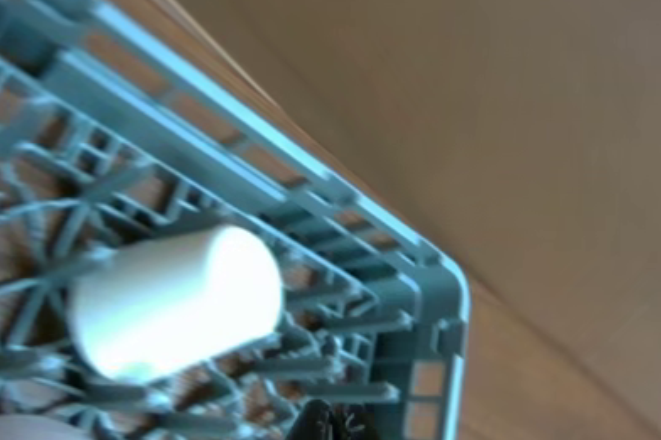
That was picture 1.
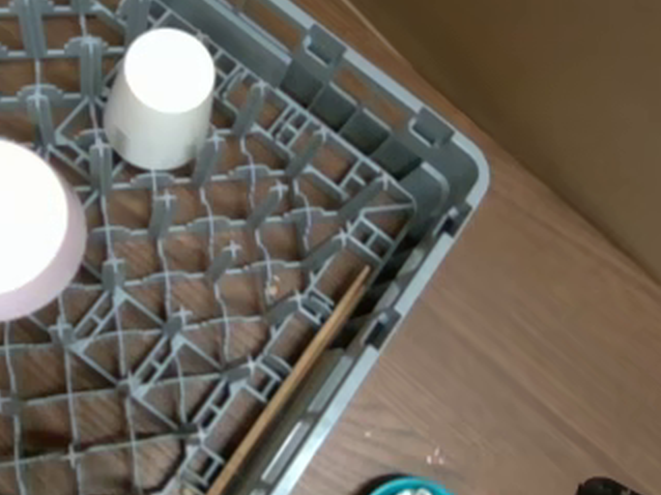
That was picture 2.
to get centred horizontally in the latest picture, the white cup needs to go right.
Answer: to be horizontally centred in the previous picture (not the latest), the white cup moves right.
